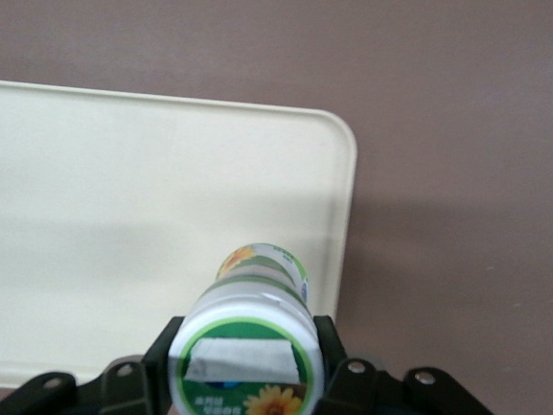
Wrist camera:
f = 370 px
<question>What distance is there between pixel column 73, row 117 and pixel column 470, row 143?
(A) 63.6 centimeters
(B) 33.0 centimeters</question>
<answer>(B)</answer>
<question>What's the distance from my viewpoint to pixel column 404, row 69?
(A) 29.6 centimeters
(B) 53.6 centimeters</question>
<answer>(A)</answer>
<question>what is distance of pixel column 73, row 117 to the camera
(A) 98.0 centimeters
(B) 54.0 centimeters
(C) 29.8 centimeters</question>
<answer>(C)</answer>
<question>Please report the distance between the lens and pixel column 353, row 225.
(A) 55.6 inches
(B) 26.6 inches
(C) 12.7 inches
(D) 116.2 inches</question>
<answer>(C)</answer>
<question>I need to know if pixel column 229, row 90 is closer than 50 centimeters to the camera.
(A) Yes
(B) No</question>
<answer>(A)</answer>
